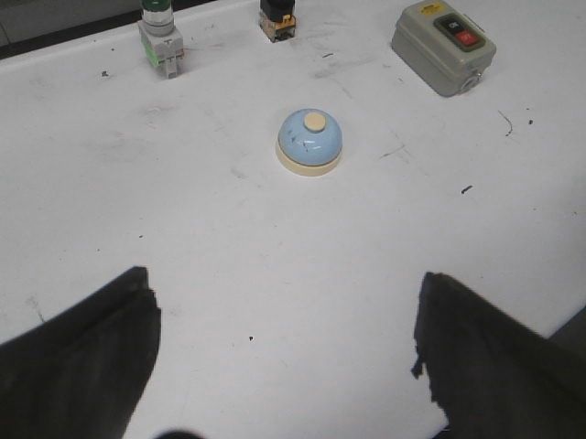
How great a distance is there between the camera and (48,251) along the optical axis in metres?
0.349

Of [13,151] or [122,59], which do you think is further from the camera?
[122,59]

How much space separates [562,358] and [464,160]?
0.404 meters

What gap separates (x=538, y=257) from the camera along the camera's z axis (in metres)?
0.401

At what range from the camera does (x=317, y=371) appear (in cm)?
32.6

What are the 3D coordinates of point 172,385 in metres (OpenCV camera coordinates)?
(-0.083, 0.128, 0.310)

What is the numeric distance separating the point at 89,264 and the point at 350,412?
0.222 metres

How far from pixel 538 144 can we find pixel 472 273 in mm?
184

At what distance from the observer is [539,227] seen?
0.419 meters

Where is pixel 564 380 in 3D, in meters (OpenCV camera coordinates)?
(0.040, 0.027, 0.067)

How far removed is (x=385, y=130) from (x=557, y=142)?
18.7cm

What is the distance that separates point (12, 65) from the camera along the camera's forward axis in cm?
44.0

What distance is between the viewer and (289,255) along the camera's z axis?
0.372 metres

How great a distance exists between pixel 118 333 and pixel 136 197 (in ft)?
1.023

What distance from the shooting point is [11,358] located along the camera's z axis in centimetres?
6.8

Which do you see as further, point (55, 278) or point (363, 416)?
point (55, 278)

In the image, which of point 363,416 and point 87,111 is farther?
point 87,111

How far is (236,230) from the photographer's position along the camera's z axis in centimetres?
37.8

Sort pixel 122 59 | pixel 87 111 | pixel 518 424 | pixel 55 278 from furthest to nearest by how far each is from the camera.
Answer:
pixel 122 59 > pixel 87 111 > pixel 55 278 > pixel 518 424

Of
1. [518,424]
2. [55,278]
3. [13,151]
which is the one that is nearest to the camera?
[518,424]

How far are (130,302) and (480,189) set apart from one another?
40.2 cm

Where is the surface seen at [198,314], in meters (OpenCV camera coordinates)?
(-0.072, 0.086, 0.338)

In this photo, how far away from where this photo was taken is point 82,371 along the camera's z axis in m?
0.077
